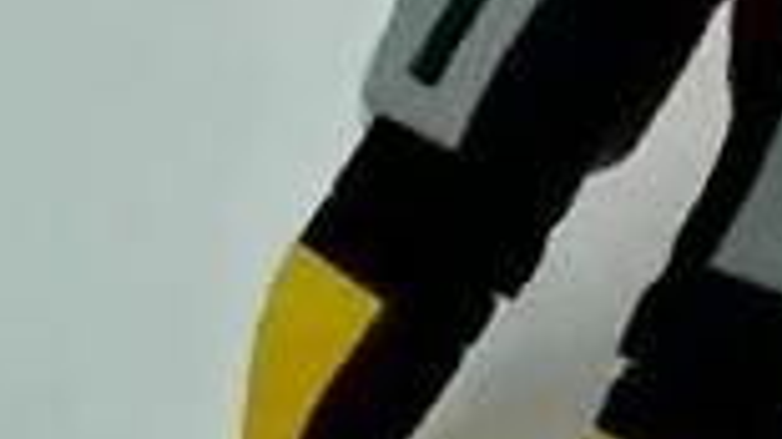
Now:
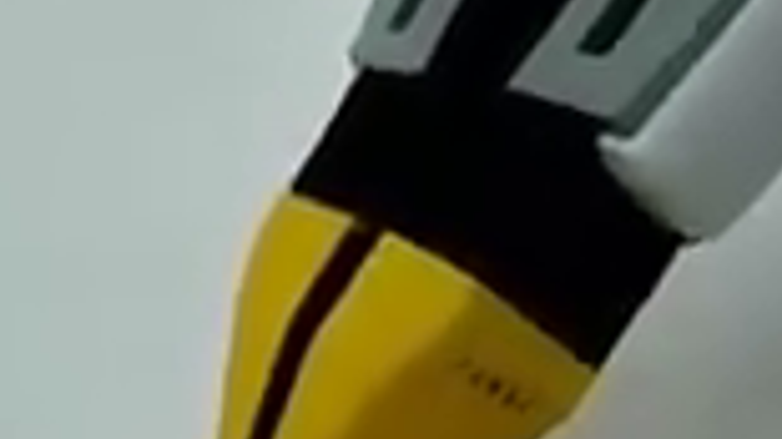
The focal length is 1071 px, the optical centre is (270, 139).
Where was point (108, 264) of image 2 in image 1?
[126, 244]
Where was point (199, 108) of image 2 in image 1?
[219, 87]
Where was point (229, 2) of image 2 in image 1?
out of view
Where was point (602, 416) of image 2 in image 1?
hidden
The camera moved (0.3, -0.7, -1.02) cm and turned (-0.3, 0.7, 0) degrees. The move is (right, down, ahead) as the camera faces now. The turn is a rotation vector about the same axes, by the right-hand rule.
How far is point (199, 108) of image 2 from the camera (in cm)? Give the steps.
Same point in image 1: (219, 87)
Lens distortion: small
Corrected for the turn = (219, 87) rotated by (0.3, -0.7, 0) degrees = (206, 81)
Parallax in y = 81 - 108 = -27 px
Pixels from centre = 81 - 139 = -58 px
Depth = (focal length × move down - pixels from centre × move ahead) / parallax = (1071 × (-0.7) - (-58) × (-1.02)) / (-27) = (-749.7 - 59.16) / (-27) = -808.86 / (-27) = 30.0 cm
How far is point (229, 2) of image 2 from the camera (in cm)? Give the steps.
Same point in image 1: out of view, so can't triangulate
Estimated depth ≈ 35.7 cm
